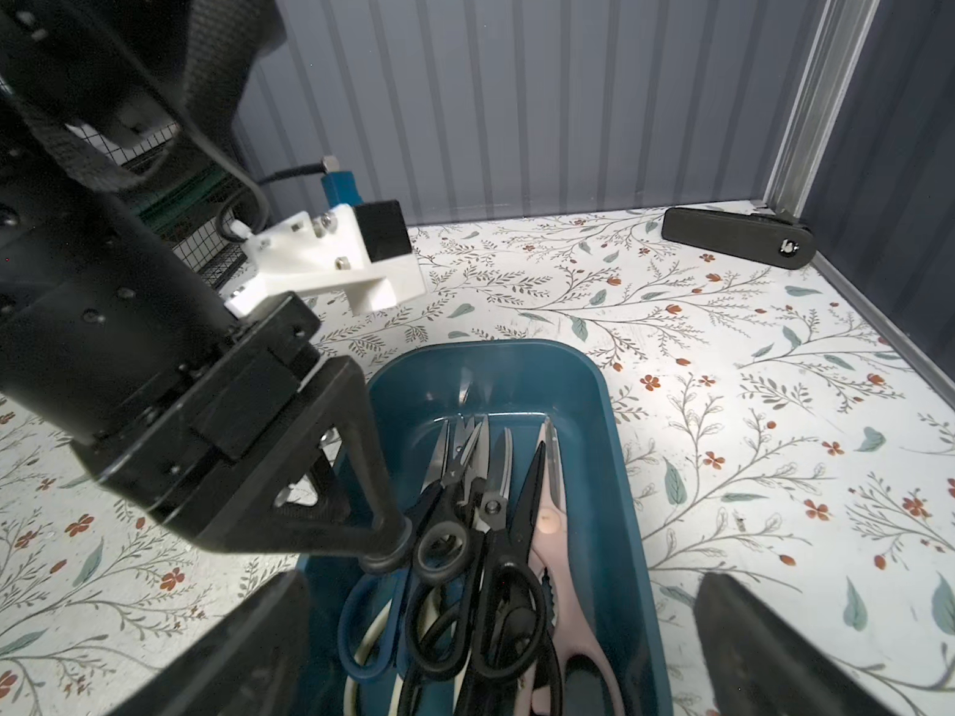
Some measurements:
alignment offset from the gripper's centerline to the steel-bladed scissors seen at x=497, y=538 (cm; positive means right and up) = (-0.6, -10.6)
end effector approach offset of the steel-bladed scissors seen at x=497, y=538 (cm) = 10.8
